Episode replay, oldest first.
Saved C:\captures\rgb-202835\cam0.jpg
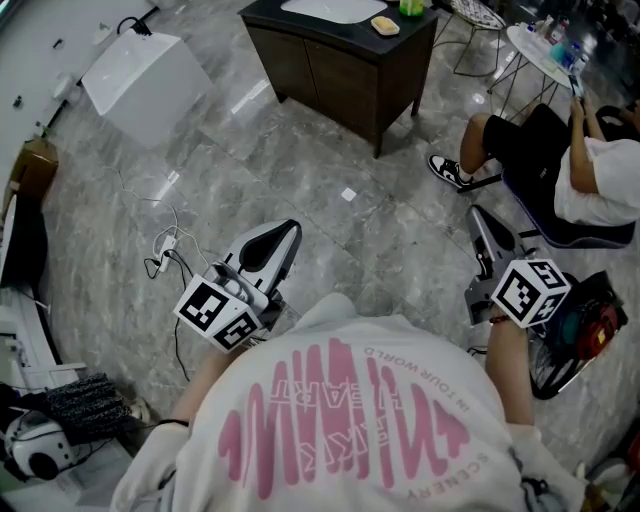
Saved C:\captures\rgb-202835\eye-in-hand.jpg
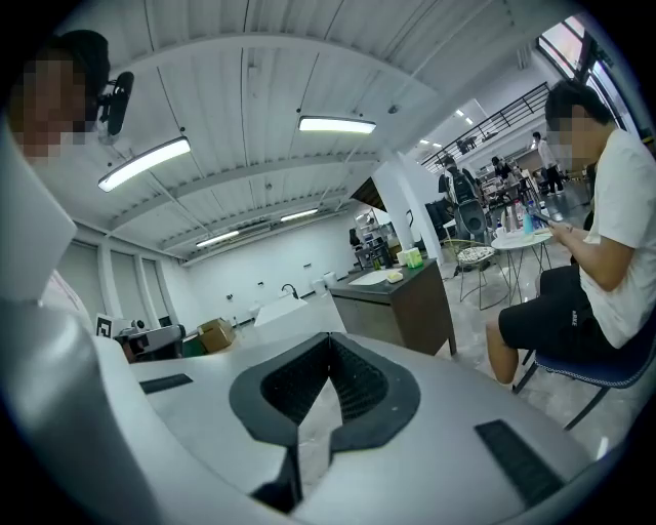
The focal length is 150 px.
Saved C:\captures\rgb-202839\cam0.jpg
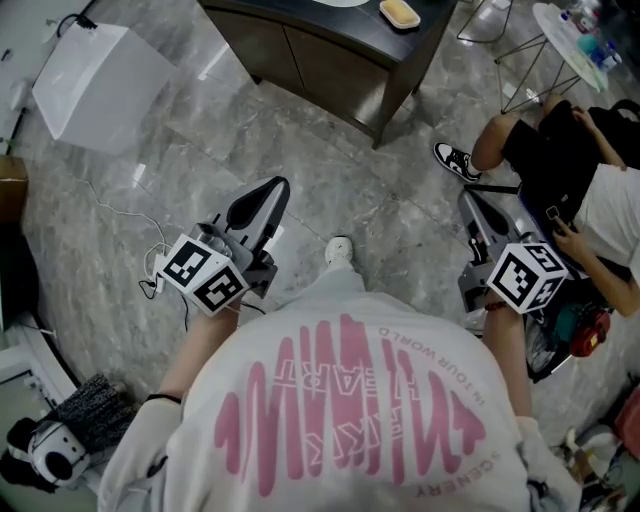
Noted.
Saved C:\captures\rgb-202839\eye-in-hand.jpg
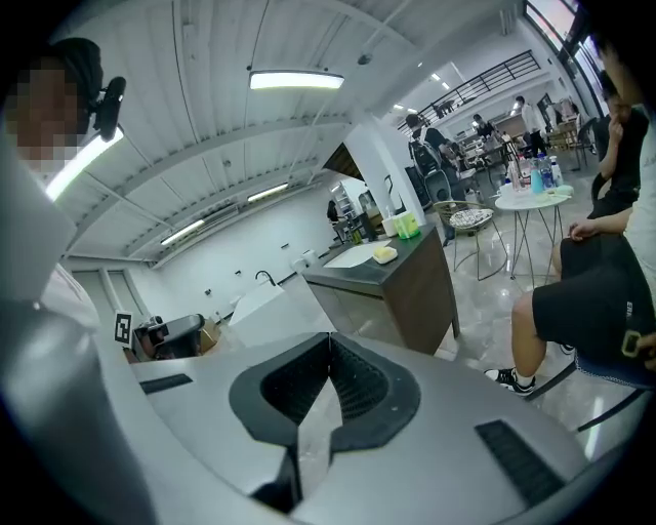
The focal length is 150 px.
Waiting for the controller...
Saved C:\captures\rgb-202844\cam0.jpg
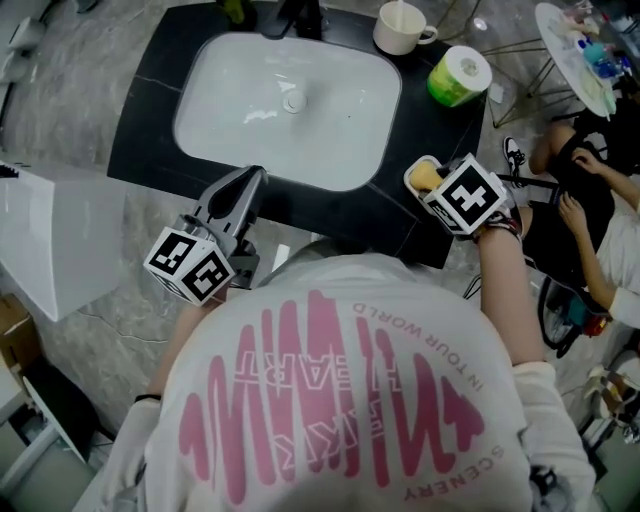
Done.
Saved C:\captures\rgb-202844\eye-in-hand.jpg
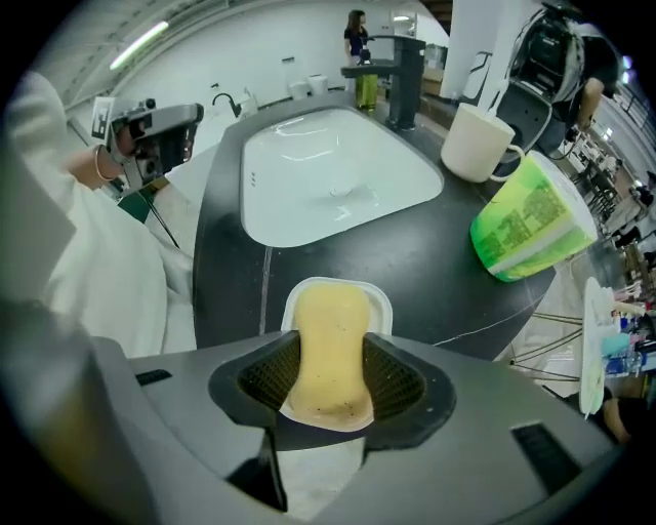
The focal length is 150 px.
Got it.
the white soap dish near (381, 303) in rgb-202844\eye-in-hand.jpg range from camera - 14 centimetres
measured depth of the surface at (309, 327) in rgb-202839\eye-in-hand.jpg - 179 centimetres
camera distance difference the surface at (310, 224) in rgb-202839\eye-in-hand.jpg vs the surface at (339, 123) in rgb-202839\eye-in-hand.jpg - 278 centimetres
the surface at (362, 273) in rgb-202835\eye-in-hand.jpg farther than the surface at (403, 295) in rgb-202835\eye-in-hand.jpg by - 76 centimetres
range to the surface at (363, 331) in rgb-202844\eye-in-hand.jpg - 10 centimetres
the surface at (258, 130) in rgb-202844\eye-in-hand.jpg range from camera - 35 centimetres
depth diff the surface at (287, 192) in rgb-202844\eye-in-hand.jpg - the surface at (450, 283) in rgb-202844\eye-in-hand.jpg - 8 centimetres
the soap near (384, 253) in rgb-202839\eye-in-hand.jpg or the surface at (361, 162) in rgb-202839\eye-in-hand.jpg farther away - the surface at (361, 162) in rgb-202839\eye-in-hand.jpg
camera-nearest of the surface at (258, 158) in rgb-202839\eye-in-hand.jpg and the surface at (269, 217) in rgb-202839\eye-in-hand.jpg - the surface at (258, 158) in rgb-202839\eye-in-hand.jpg
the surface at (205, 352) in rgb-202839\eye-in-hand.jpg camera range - 245 centimetres
